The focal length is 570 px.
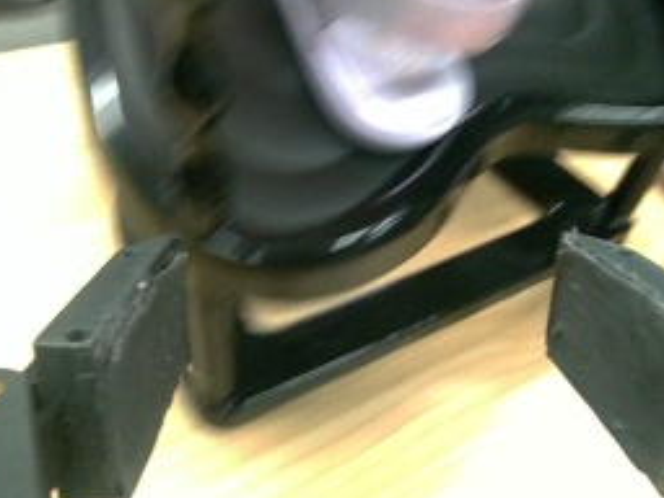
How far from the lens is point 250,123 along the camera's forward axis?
0.187m

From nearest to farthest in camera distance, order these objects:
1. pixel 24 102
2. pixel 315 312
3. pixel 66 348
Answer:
1. pixel 66 348
2. pixel 315 312
3. pixel 24 102

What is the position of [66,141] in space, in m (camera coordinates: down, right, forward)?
(-0.068, -0.168, 0.346)

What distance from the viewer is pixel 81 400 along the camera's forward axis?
66mm

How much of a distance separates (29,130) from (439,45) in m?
0.273

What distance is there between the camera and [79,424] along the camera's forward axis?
68 millimetres

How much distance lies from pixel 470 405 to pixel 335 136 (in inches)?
5.35

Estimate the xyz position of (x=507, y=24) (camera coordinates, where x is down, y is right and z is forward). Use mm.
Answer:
(-92, 72, 232)

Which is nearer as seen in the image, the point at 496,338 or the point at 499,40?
the point at 499,40

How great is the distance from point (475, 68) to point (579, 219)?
0.143m

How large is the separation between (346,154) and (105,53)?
0.083 m

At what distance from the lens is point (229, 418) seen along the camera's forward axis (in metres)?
0.224

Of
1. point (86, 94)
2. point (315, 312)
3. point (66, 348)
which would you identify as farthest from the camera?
point (315, 312)

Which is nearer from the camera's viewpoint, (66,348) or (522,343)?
(66,348)

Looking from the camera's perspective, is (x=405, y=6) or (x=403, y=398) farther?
(x=403, y=398)

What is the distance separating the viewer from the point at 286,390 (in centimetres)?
23.4

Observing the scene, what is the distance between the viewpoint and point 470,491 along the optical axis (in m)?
0.226

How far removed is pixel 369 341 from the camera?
0.833 ft

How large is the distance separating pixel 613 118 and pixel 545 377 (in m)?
0.119

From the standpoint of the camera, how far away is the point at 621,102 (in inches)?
9.40

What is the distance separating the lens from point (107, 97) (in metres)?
0.164

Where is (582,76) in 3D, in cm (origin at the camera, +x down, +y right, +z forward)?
(-7.3, 10.5, 23.9)

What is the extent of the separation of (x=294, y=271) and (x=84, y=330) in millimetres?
100
